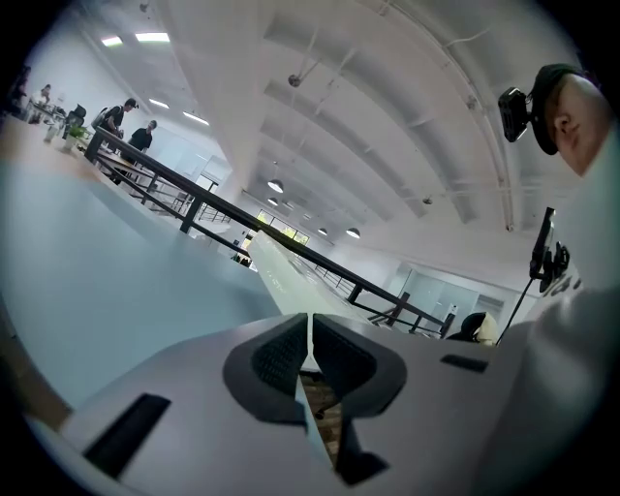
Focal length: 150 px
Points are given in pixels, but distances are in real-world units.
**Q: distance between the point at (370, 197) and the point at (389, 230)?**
1.40 m

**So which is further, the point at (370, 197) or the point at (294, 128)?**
the point at (370, 197)

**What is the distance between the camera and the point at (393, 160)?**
2.73 m

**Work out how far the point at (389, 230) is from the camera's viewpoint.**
4.76 m

